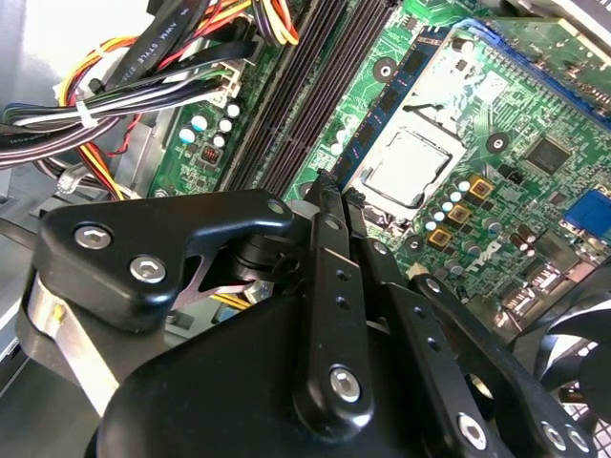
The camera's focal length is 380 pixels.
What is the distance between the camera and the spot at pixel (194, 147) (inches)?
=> Approximately 7.9 in.
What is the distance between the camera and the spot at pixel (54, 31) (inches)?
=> Approximately 7.5 in.
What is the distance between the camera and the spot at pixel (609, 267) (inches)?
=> Approximately 7.1 in.
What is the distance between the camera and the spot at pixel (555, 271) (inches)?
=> Approximately 9.4 in.
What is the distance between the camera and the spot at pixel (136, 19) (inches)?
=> Approximately 7.3 in.
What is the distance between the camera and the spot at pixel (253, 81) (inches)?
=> Approximately 7.0 in.
